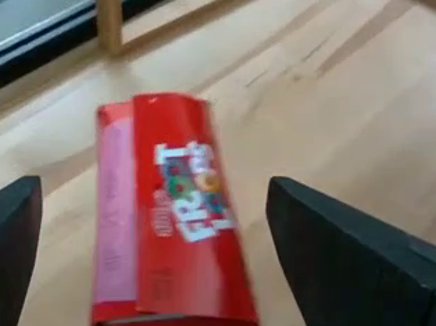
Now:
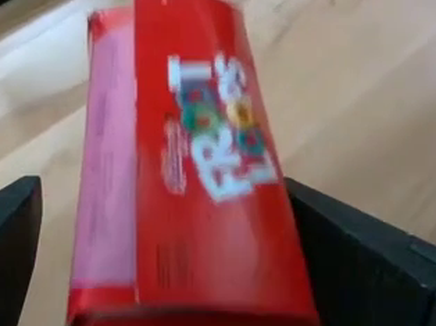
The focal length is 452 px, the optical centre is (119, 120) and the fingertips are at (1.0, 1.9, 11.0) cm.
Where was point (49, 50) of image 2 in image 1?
[53, 122]
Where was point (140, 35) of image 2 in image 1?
[136, 127]
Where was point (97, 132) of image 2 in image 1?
[107, 196]
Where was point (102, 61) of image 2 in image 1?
[108, 145]
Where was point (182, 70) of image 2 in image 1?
[166, 153]
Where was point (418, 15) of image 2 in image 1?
[370, 89]
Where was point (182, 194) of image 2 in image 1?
[167, 238]
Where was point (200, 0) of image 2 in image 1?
[177, 100]
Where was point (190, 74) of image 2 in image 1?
[173, 155]
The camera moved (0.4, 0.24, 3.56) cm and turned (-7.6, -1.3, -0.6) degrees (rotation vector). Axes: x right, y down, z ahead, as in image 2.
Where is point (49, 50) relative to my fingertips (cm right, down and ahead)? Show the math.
Same point in image 1: (53, 122)
Lens distortion: small
With the camera's turn undone = (53, 122) rotated by (7.6, 1.3, 0.6) degrees = (63, 61)
Shift in x = 63 − 49 = 14 px
Pixels from centre = 63 − 119 = -56 px
Depth = (focal length × move right − pixels from centre × move ahead) / shift = (452 × 0.4 − (-56) × 3.56) / 14 = (180.8 − (-199.36)) / 14 = 380.16 / 14 = 27.2 cm
Right of the camera = (x − centre x) × depth / focal length = (49 − 119) × 27.2 / 452 = -4.2 cm
Down from the camera = (y − centre y) × depth / focal length = (50 − 120) × 27.2 / 452 = -4.2 cm
Offset = (right, down, depth) − fingertips = (-4.2, -4.2, 27.2) − (1.0, 1.9, 11.0) = (-5.2, -6.1, 16.2) cm
Is that point where the fingertips would close? no
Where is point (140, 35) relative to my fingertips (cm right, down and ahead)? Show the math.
Same point in image 1: (136, 127)
Lens distortion: small
With the camera's turn undone = (136, 127) rotated by (7.6, 1.3, 0.6) degrees = (147, 67)
Shift in y = 67 − 35 = 32 px
Pixels from centre = 67 − 120 = -53 px
Depth = (focal length × move down − pixels from centre × move ahead) / shift = (452 × 0.24 − (-53) × 3.56) / 32 = (108.48 − (-188.68)) / 32 = 297.16 / 32 = 9.3 cm
Right of the camera = (x − centre x) × depth / focal length = (140 − 119) × 9.3 / 452 = 0.4 cm
Down from the camera = (y − centre y) × depth / focal length = (35 − 120) × 9.3 / 452 = -1.7 cm
Offset = (right, down, depth) − fingertips = (0.4, -1.7, 9.3) − (1.0, 1.9, 11.0) = (-0.6, -3.6, -1.7) cm
Is that point where the fingertips would close? no
